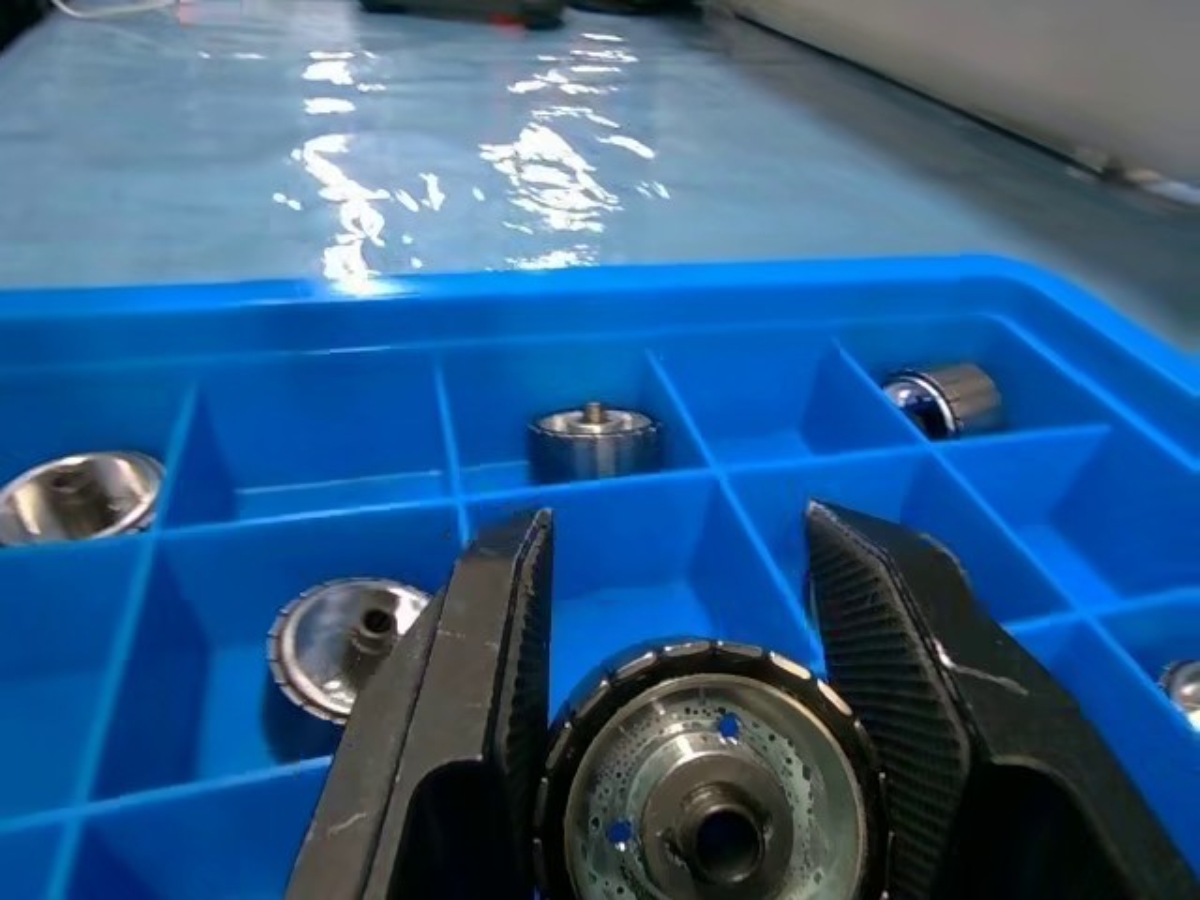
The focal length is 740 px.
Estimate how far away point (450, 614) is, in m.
0.072
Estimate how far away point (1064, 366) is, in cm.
20.1
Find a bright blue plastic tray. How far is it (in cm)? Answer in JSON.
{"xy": [360, 467], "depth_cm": 18.3}
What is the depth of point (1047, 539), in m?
0.195
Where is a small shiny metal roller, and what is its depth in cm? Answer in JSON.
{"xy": [589, 441], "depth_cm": 17.8}
